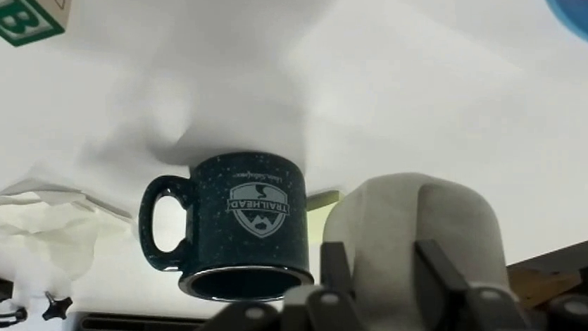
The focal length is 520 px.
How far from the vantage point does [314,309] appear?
0.392 feet

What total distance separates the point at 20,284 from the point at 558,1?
687 mm

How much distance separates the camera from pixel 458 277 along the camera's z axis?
13.8 cm

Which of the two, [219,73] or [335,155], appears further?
[335,155]

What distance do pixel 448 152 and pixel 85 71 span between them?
0.27 meters

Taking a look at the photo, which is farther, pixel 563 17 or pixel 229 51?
pixel 229 51

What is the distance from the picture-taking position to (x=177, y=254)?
1.223 feet

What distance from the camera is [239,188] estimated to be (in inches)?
14.56

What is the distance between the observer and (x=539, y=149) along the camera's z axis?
1.371ft

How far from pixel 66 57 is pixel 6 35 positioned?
0.06 meters

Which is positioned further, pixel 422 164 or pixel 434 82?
pixel 422 164

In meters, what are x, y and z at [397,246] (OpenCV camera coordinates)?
(0.033, 0.026, 0.165)

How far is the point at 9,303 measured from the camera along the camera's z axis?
731 mm

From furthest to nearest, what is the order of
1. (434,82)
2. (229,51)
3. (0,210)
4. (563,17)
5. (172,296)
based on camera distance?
(172,296)
(0,210)
(434,82)
(229,51)
(563,17)

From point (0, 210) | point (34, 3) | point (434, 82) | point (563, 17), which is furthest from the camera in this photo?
point (0, 210)

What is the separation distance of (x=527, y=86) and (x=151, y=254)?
282 mm

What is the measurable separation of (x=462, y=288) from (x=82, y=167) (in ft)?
1.12

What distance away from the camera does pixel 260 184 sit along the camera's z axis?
1.229 ft

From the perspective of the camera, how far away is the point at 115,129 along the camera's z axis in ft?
1.17

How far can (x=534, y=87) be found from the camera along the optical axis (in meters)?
0.34

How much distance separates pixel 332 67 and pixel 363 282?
183mm

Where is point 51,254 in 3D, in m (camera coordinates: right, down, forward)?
(-0.233, 0.086, 0.489)

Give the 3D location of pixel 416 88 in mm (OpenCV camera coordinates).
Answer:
(79, -49, 337)
